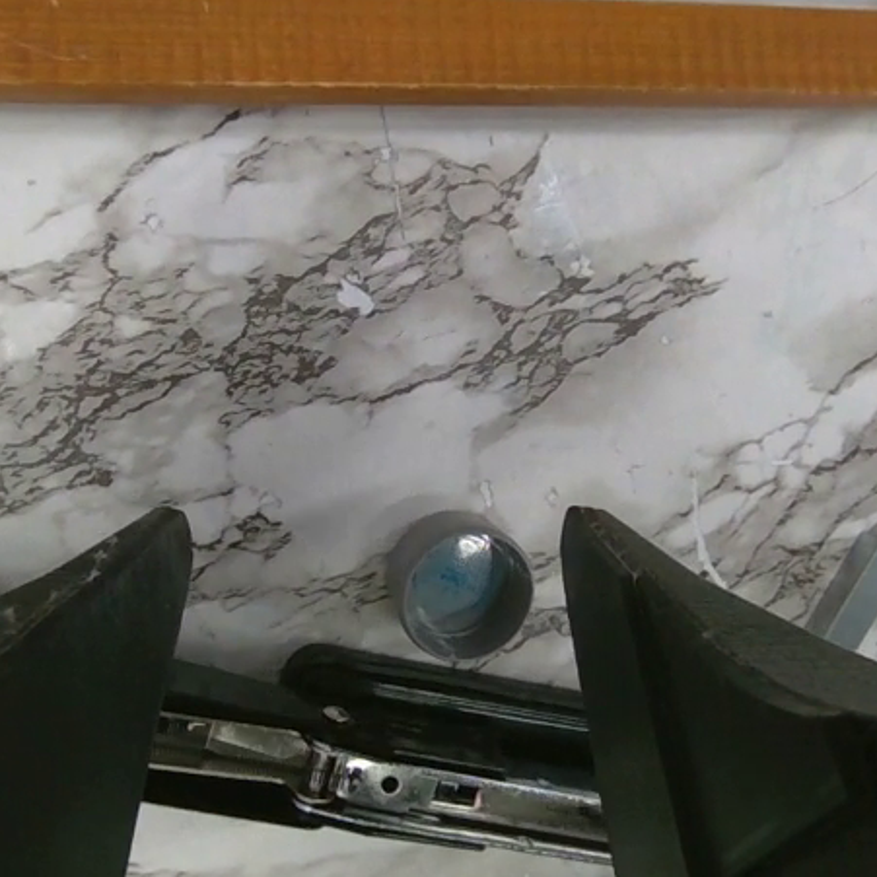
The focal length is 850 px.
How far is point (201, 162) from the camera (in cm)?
17.9
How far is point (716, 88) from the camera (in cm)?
17.6
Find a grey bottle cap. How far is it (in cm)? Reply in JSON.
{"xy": [461, 574], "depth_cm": 20.2}
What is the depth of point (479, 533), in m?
0.192
